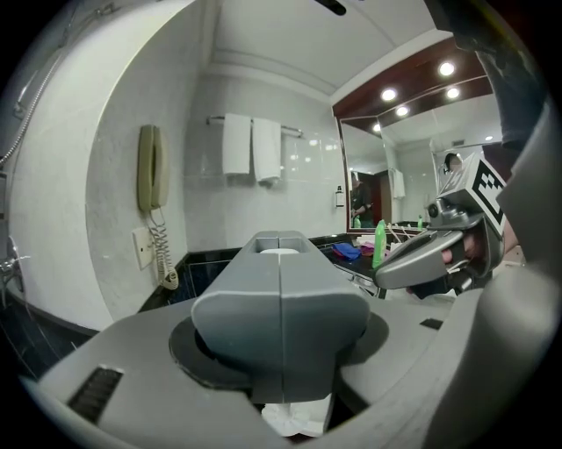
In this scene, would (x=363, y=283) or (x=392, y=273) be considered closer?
(x=392, y=273)

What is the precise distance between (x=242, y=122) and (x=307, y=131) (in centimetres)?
51.5

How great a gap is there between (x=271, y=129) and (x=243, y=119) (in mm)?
167

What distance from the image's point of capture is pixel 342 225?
1.040 metres

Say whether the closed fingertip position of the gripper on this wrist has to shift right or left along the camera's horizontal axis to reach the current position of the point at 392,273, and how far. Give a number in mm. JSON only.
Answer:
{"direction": "right", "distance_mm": 102}

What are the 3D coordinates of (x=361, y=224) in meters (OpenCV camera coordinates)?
(0.695, 0.009, 1.027)

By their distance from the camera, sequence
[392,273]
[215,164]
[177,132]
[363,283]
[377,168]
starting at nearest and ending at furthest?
[392,273]
[177,132]
[363,283]
[215,164]
[377,168]

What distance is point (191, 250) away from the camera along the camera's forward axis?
0.627 meters

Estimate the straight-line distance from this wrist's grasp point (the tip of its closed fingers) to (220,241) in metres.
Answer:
0.666

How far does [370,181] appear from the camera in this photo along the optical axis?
98.0 centimetres

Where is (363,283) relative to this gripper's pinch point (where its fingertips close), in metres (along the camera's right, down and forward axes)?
(0.423, 0.257, 0.467)

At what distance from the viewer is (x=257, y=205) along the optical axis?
760mm

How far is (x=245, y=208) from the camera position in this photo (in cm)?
73.2

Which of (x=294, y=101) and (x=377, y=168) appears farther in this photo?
(x=377, y=168)

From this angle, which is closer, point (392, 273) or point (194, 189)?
point (392, 273)

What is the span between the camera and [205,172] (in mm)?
631

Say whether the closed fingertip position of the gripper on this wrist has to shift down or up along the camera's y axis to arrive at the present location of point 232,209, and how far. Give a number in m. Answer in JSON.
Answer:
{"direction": "up", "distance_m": 0.130}

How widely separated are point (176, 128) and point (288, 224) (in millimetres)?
780

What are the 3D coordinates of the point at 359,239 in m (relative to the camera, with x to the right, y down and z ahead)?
(0.636, 0.134, 0.959)

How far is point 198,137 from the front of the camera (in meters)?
0.594

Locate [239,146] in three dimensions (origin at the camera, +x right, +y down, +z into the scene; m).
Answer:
(-0.204, -0.389, 0.609)

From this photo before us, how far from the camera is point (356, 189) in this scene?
1.026 metres

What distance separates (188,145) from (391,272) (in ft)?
2.954

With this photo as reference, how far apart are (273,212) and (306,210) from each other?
0.803 feet

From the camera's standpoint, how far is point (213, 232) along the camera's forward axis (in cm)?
67.1

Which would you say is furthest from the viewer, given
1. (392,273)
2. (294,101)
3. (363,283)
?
(294,101)

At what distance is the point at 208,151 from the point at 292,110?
0.692 metres
